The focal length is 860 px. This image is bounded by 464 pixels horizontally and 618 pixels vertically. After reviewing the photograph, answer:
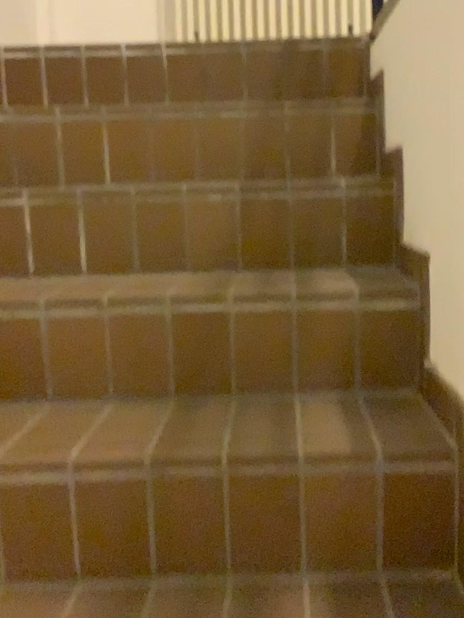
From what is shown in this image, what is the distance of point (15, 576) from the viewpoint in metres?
1.25

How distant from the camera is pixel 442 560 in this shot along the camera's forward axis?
3.98 feet

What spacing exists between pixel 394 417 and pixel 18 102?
4.47 ft

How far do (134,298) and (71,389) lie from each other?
19 centimetres

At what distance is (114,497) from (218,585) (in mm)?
184

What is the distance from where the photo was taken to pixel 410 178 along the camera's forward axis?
152cm

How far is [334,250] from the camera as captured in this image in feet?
5.58

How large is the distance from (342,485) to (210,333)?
1.23 ft

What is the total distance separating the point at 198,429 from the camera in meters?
1.34

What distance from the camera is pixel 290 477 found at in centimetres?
119

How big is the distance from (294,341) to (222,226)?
434 mm

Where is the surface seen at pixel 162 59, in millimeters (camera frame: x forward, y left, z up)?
(2281, 189, 676)

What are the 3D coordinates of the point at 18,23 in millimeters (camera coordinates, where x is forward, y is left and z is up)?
(2985, 753, 1009)

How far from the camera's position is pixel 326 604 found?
1.14m

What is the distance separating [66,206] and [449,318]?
3.18 feet

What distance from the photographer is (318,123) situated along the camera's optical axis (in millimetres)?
1962

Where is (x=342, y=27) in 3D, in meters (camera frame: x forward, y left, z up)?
(3.22, -0.43, 1.09)

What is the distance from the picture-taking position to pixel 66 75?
2.27 m
